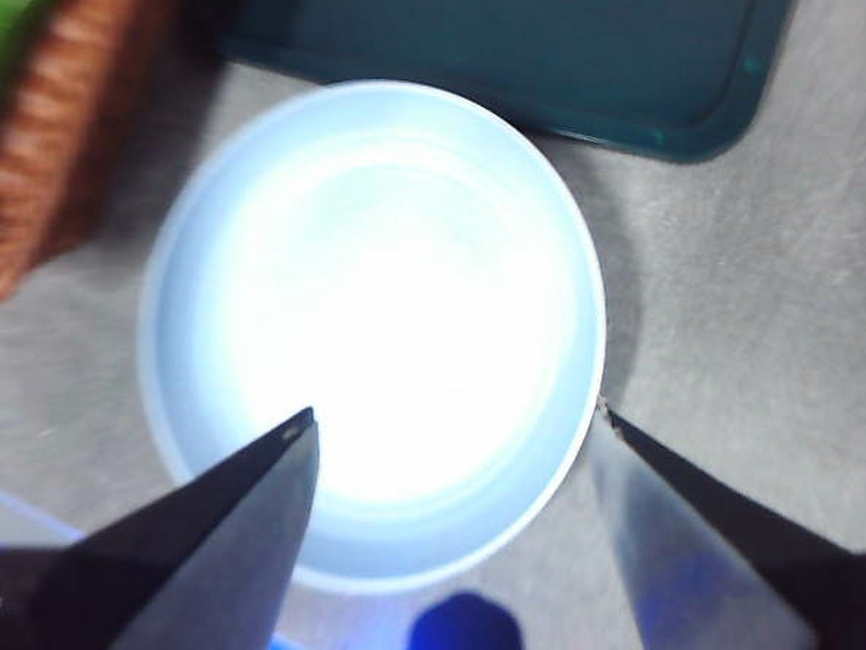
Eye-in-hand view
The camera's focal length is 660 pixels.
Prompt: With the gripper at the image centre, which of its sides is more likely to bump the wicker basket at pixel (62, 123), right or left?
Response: left

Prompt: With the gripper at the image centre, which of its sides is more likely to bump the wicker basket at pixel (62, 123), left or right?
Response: left

